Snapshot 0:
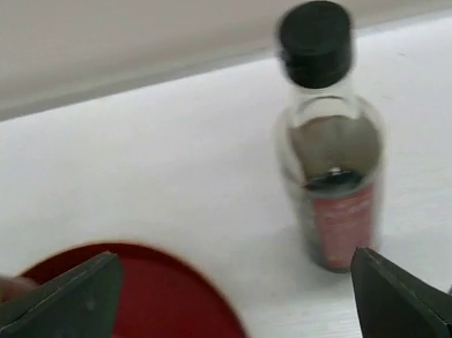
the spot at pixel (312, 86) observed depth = 19.1 centimeters
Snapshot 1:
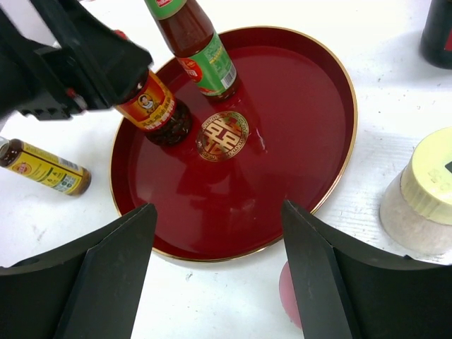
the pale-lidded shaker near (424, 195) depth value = 14.7 centimeters
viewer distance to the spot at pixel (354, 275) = 6.3 centimeters
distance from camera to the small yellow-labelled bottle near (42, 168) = 34.4 centimeters
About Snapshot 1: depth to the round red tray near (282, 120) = 31.2 centimeters
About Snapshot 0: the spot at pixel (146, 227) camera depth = 44.8 centimeters
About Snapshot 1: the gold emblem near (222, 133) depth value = 33.8 centimeters
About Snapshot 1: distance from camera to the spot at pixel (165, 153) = 36.3 centimeters
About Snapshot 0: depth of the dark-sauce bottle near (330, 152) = 23.3 centimeters
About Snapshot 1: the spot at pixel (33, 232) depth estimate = 40.9 centimeters
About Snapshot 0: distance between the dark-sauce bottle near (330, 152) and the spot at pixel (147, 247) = 22.4 centimeters
